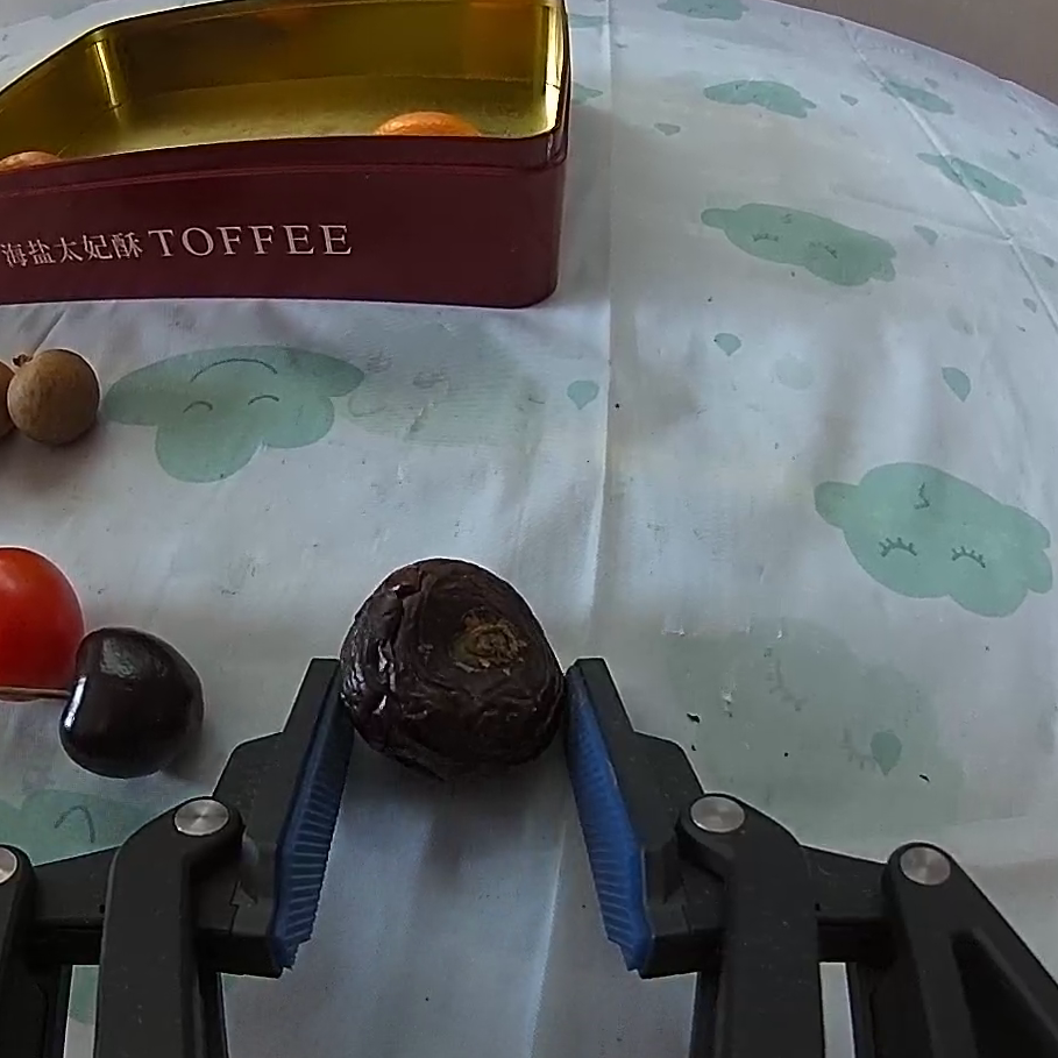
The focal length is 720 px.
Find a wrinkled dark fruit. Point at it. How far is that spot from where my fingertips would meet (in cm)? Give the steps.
Where the fingertips would meet: pixel (460, 696), depth ~ 12.9 cm
Wrinkled dark fruit: pixel (451, 667), depth ~ 10.8 cm
Ahead = object depth - fingertip depth = 10.8 - 12.9 = -2.1 cm
Right of the fingertips ~ -0.2 cm
Down from the fingertips ~ -1.1 cm
Distance = sqrt(ahead**2 + right**2 + down**2) = sqrt((-2.1)**2 + (-0.2)**2 + (-1.1)**2) = 2.4 cm
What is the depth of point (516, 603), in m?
0.119
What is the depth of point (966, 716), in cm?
11.8
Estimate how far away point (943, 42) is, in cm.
46.2
